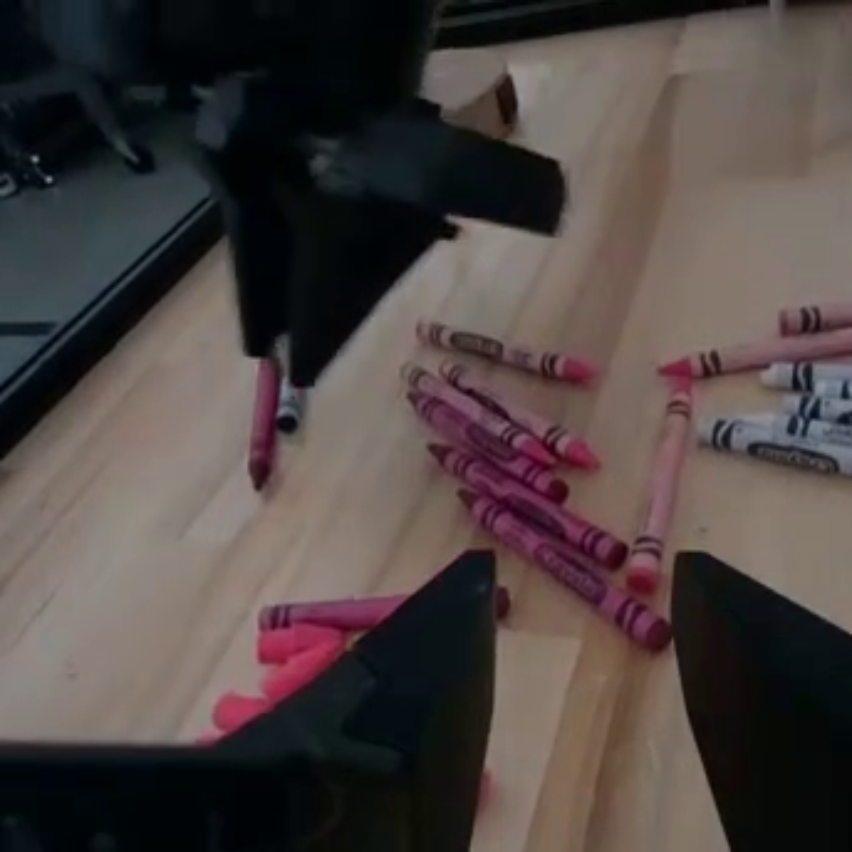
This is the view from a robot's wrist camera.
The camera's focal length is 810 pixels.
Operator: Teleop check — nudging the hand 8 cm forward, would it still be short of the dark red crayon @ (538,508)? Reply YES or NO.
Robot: YES
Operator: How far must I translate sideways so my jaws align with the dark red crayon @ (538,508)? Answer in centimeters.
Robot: left by 0.4
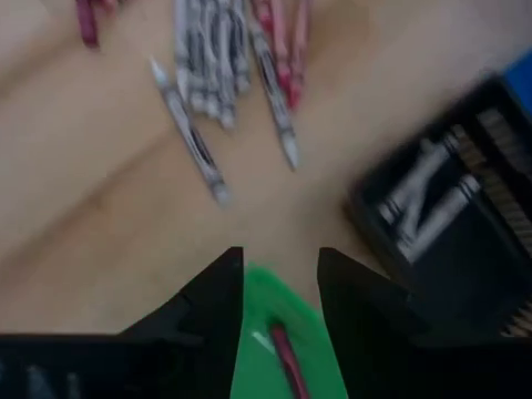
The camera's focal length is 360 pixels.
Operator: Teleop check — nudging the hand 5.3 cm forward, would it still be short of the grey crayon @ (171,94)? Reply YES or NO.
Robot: YES
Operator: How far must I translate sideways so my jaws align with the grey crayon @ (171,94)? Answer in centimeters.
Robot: left by 5.7
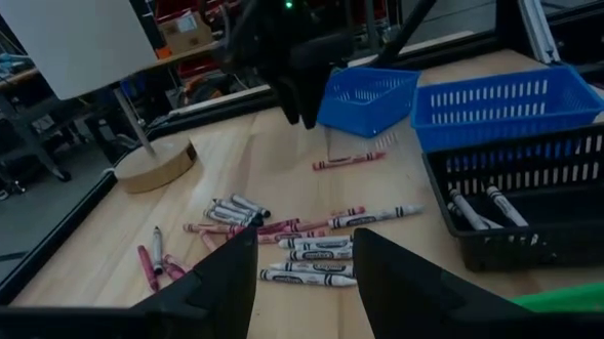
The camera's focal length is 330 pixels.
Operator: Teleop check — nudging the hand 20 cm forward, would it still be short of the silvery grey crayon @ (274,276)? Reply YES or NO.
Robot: NO
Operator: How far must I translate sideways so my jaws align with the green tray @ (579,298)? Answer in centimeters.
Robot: right by 13.7
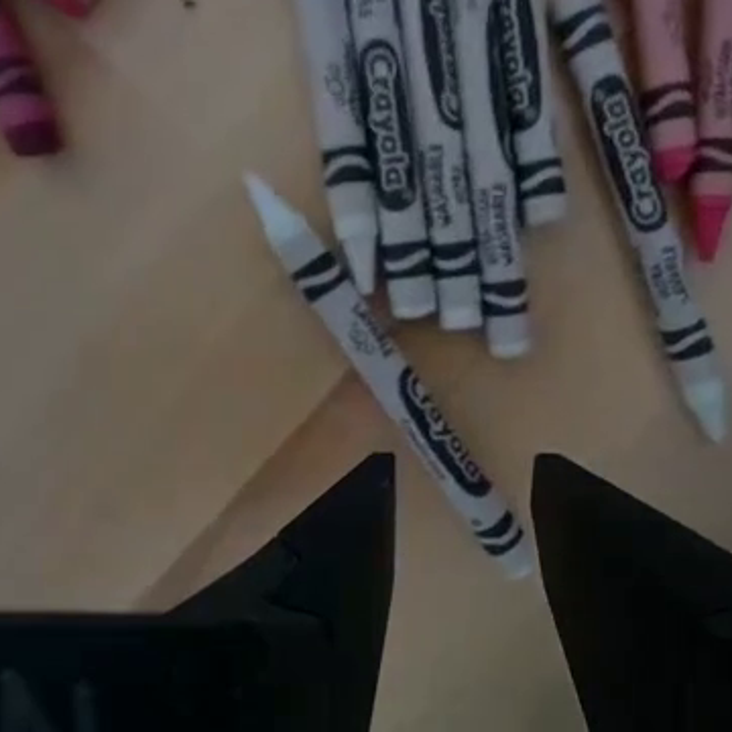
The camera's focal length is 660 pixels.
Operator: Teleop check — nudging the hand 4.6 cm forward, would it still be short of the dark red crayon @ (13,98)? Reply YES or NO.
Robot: NO
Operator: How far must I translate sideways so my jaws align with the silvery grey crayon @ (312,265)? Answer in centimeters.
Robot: left by 2.8
